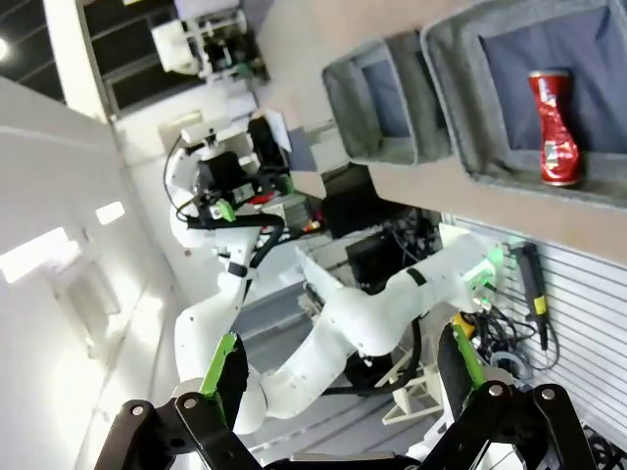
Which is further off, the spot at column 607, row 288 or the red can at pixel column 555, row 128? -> the spot at column 607, row 288
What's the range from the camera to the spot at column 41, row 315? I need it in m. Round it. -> about 1.78 m
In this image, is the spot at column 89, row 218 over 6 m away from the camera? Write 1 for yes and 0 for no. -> 0
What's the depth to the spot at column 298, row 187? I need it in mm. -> about 2257 mm
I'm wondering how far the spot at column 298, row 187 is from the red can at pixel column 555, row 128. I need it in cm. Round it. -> about 199 cm
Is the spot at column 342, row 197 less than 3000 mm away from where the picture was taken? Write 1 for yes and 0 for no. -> 1
